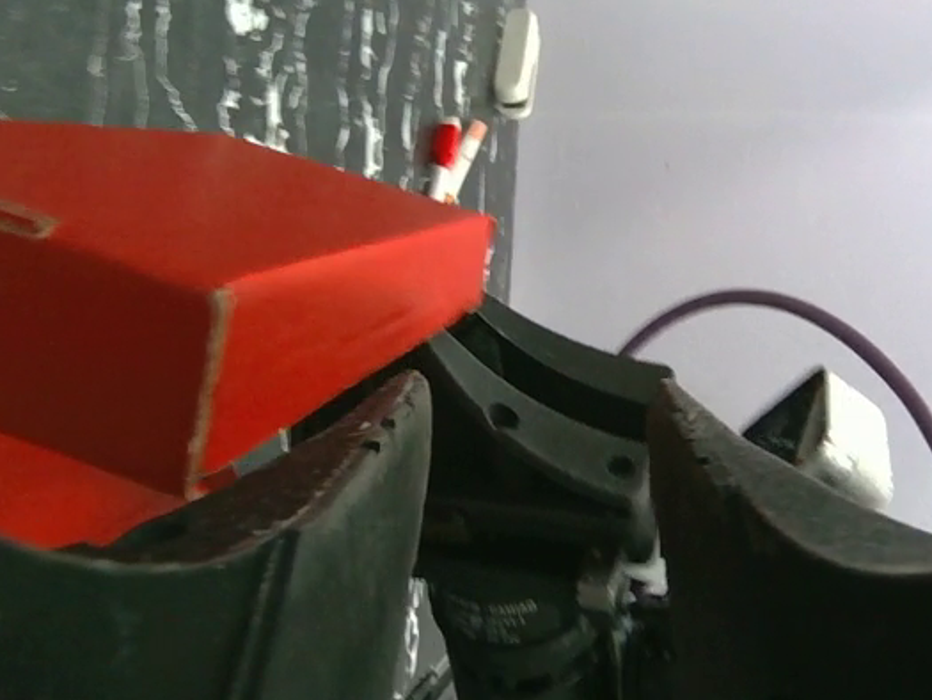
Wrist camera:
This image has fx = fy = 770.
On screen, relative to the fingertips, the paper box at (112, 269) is higher.
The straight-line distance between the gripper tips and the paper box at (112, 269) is 3.1 inches.
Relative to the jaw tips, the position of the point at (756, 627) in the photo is lower.
